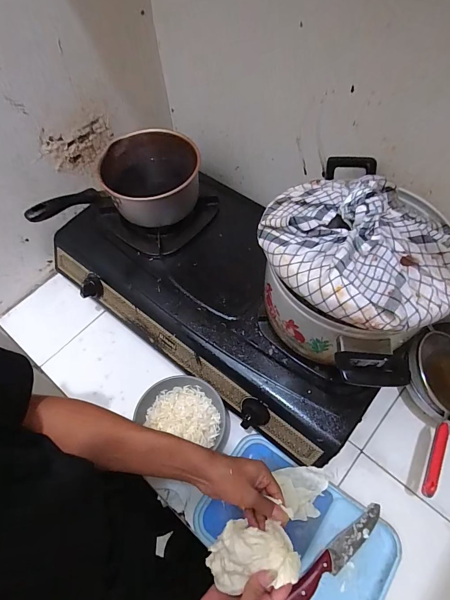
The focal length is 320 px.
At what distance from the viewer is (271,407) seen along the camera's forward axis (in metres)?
0.515

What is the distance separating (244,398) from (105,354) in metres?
0.326

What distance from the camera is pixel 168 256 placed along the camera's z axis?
66.5 cm

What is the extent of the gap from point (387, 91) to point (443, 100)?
76mm

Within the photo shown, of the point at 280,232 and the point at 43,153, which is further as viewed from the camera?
the point at 43,153

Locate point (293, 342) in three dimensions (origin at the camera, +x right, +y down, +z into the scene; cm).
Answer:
(10.2, 7.0, 47.6)

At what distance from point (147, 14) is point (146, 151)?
0.209m

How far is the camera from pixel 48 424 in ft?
1.275

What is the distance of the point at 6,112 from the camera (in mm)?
573

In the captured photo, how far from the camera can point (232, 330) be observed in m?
0.573

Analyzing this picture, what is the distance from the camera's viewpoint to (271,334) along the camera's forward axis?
56.8 cm

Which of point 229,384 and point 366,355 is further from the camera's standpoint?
point 229,384

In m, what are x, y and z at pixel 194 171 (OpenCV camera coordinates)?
(-0.054, -0.218, 0.614)

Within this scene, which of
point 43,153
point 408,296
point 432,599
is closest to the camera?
point 408,296

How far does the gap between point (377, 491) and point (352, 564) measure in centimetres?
12.4

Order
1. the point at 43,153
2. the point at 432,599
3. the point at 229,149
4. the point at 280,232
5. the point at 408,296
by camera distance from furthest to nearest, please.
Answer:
the point at 229,149
the point at 43,153
the point at 432,599
the point at 280,232
the point at 408,296

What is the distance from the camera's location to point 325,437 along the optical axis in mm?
477

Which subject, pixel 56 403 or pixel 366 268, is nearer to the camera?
pixel 366 268

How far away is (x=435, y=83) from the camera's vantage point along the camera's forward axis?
44.5 cm

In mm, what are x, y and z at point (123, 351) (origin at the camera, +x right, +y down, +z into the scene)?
(-217, 121, 681)

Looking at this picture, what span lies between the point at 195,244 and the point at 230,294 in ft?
0.454

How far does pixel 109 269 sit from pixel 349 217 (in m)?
0.470

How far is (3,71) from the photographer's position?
53.7cm
